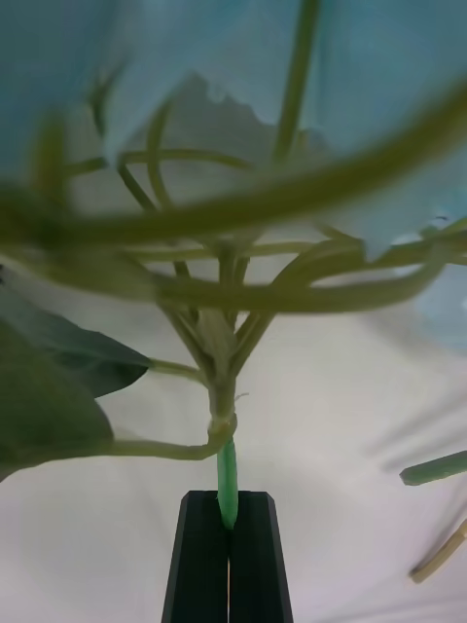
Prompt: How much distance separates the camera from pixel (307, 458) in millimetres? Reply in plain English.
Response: It's roughly 132 millimetres from the lens.

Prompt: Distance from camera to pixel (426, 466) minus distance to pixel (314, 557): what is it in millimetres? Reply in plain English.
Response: -33 millimetres, approximately.

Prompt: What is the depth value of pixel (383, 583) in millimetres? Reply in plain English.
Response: Depth: 172 millimetres.

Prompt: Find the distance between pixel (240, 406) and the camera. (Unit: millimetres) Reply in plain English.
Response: Approximately 119 millimetres.

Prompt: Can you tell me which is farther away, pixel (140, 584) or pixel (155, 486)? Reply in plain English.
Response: Pixel (140, 584) is farther.

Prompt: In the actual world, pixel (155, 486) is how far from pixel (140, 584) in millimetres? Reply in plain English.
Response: Around 61 millimetres.

